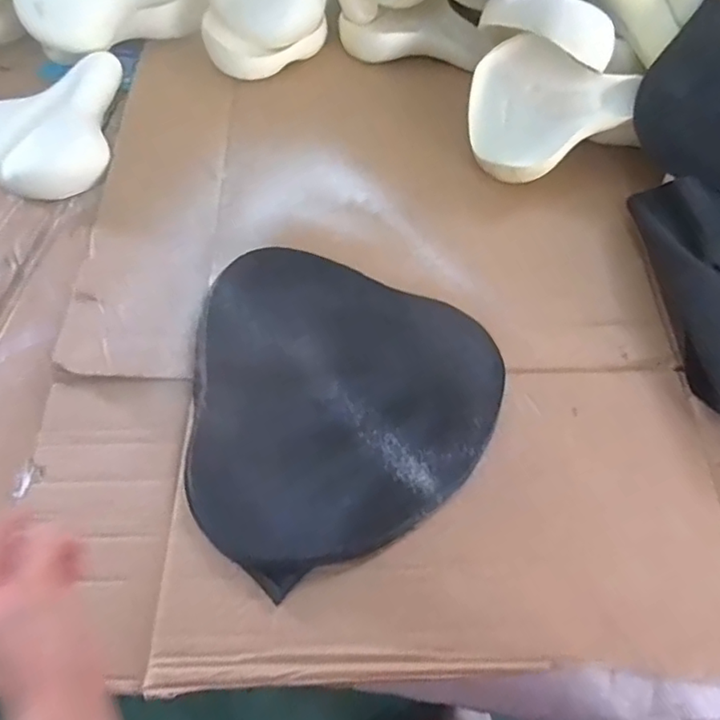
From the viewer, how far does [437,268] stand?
2.325 feet

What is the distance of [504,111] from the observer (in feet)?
2.412

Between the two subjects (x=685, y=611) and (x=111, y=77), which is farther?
(x=111, y=77)

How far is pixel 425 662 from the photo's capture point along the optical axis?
21.97 inches

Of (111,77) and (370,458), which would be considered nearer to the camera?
(370,458)

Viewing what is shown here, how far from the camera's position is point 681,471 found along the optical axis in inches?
24.31

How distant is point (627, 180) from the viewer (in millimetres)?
752

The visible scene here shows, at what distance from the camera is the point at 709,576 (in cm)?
58.5

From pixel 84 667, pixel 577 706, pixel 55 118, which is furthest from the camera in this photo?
pixel 55 118

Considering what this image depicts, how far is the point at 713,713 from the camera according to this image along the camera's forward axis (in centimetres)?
55.4

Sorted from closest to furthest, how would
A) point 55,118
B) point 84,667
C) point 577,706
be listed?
point 84,667
point 577,706
point 55,118

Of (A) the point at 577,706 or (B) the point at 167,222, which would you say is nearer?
(A) the point at 577,706

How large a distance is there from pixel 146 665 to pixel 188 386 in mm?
256

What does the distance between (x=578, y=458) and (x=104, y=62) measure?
2.643 feet

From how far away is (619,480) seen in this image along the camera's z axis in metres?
0.624

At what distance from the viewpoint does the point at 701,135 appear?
69.2 cm

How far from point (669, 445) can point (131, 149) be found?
2.509ft

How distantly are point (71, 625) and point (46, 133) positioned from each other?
23.80 inches

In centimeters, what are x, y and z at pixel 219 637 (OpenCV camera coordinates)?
(-12.2, 23.8, 55.3)

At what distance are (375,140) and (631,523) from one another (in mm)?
571

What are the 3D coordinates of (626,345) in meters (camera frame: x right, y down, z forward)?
(0.307, -0.019, 0.673)

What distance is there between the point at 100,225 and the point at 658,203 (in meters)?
0.696

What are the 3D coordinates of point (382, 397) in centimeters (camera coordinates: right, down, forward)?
(2.4, 3.6, 62.5)
